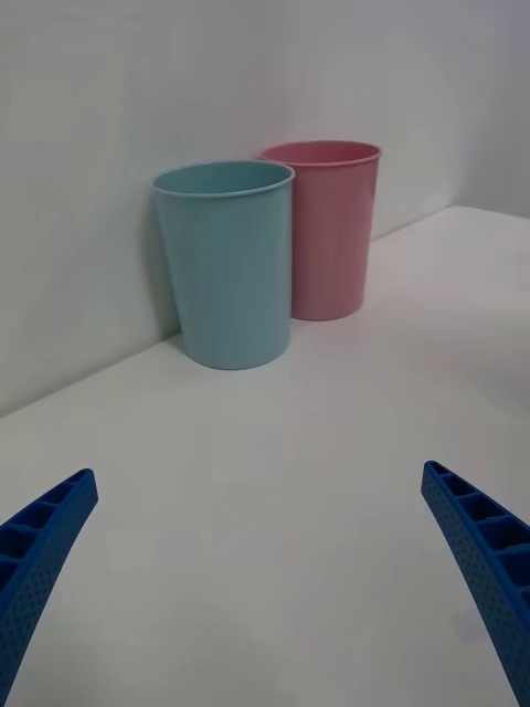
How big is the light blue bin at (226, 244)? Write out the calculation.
Real span ≈ 26.5 cm
Edges: (224, 162), (224, 368)
Span in the image = 368 - 162 = 206 px
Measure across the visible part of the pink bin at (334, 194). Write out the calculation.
Real span ≈ 26.8 cm
Edges: (321, 141), (321, 319)
Span in the image = 319 - 141 = 178 px
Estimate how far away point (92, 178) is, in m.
0.478
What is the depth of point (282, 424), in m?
0.478
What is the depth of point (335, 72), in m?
0.646
